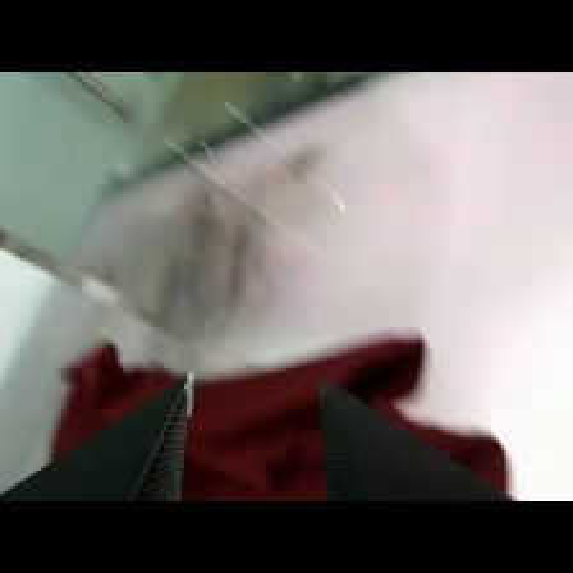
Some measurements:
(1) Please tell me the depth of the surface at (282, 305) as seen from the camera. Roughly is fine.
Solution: Maybe 59 centimetres.
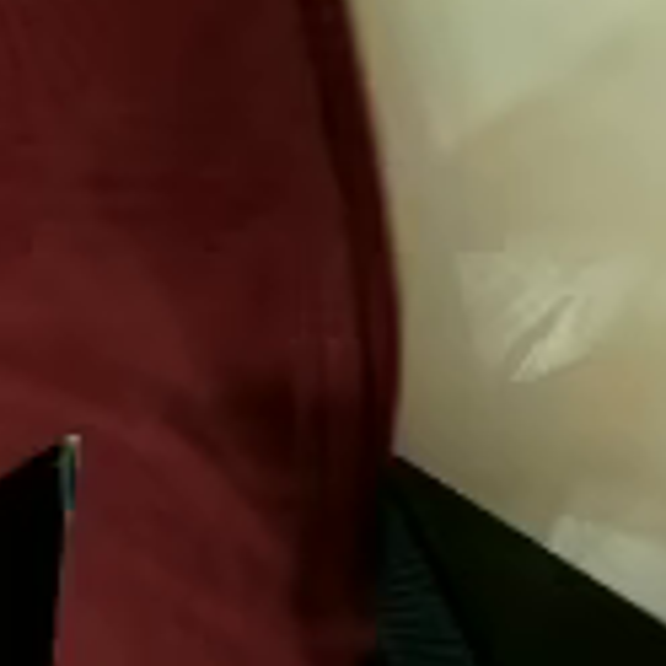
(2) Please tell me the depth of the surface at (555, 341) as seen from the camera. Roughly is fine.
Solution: Maybe 14 centimetres.
